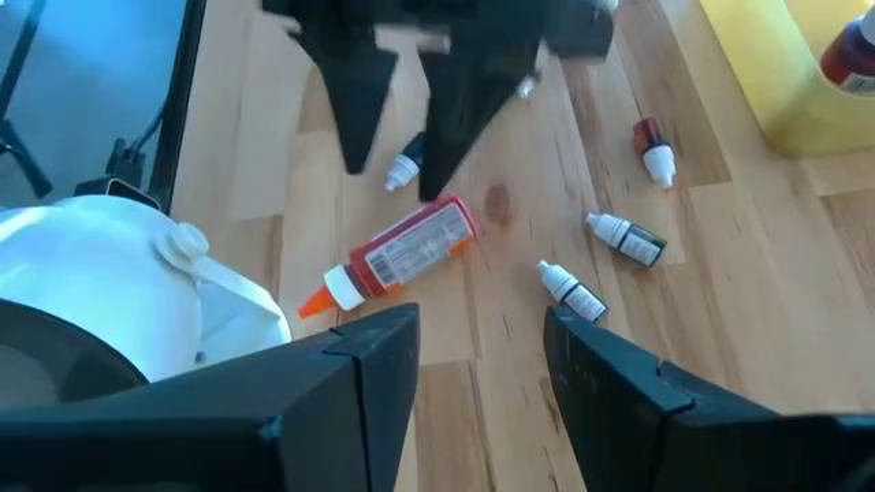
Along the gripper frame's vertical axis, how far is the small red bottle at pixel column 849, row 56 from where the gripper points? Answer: Shift 6.8cm up.
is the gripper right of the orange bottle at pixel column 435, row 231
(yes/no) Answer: yes
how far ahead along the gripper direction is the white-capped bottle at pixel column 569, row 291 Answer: 13.5cm.
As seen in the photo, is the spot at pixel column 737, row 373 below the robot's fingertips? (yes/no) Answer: Yes.
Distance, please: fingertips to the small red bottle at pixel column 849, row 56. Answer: 25.6cm.
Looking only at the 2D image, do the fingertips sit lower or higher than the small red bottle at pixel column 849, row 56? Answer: In the 2D image, the fingertips appear lower than the small red bottle at pixel column 849, row 56.
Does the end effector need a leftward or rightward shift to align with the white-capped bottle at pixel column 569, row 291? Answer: Right, judging by the image.
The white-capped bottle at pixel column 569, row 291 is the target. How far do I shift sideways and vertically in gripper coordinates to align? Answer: You'd move 6.0cm right and 5.8cm down.
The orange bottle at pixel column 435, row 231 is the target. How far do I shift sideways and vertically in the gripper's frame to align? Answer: Move the gripper 1.7cm left and 3.0cm down.
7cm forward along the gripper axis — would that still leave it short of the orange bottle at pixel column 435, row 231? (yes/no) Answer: yes
